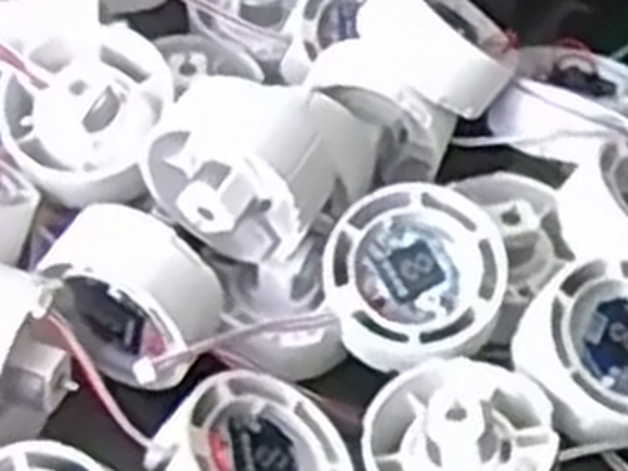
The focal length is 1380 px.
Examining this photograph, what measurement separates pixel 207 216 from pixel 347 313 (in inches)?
2.01

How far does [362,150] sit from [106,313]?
9.8 cm

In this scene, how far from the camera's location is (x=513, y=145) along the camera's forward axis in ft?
1.570

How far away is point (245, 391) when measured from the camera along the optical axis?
0.391 m

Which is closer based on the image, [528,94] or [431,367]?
[431,367]

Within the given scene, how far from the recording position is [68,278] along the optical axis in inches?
15.94

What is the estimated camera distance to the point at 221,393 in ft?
1.268

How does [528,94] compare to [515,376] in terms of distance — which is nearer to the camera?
[515,376]

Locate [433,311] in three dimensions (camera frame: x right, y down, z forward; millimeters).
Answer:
(36, 22, 414)

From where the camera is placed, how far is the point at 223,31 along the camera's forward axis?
52.1cm

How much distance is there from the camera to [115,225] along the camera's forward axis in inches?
15.94

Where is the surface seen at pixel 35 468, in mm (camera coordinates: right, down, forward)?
(-74, 61, 366)

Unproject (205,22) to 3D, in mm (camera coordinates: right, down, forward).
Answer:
(-41, -81, 522)

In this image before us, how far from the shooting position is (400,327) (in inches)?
16.14

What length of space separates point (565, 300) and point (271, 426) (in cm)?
9.5

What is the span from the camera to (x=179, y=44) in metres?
0.487

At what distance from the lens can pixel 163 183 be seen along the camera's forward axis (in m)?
0.422

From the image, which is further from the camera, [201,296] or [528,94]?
[528,94]

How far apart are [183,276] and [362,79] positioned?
104 millimetres

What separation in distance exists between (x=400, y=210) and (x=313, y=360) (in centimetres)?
5.4

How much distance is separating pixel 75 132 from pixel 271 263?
0.072 metres
